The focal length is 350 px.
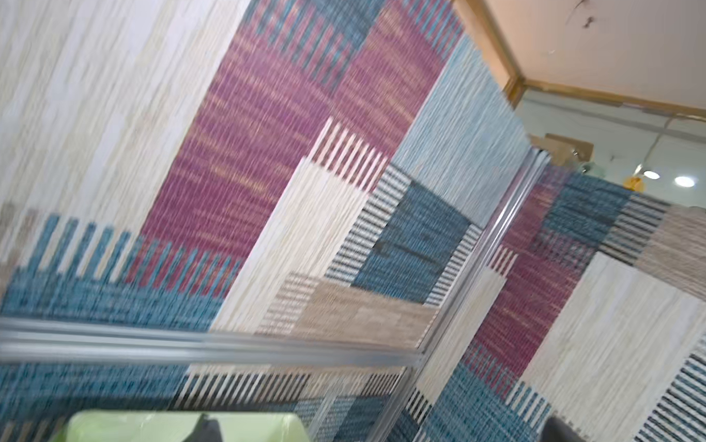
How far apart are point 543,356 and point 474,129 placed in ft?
1.503

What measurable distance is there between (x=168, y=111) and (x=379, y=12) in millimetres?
259

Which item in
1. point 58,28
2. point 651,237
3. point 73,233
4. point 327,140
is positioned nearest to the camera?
point 58,28

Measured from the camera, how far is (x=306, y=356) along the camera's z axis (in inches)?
23.51

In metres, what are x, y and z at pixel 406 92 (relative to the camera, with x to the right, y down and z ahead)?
(0.079, -0.172, 0.499)

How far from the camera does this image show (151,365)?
0.481m

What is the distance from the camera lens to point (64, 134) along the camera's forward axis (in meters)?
0.331

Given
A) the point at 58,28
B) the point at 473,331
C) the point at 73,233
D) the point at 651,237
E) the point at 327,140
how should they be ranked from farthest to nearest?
the point at 473,331 > the point at 651,237 > the point at 327,140 > the point at 73,233 > the point at 58,28

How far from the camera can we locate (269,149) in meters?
0.431

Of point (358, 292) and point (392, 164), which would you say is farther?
point (358, 292)

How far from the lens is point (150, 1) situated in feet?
1.054

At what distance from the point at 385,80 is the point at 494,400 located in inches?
25.77

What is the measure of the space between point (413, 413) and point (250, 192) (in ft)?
2.263

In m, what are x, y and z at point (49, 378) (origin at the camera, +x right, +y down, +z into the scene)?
(-0.344, 0.170, 0.424)

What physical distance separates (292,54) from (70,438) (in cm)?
41.5

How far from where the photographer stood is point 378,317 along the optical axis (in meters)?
0.698

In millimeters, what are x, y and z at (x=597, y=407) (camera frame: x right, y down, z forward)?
(456, 324, 591)

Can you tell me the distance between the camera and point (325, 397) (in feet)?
2.338

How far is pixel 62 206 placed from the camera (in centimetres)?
35.4

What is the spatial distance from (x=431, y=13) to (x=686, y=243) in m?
0.581

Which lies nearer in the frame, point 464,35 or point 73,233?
point 73,233

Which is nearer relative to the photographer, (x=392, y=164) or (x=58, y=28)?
(x=58, y=28)

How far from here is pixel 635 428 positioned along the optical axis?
546 millimetres
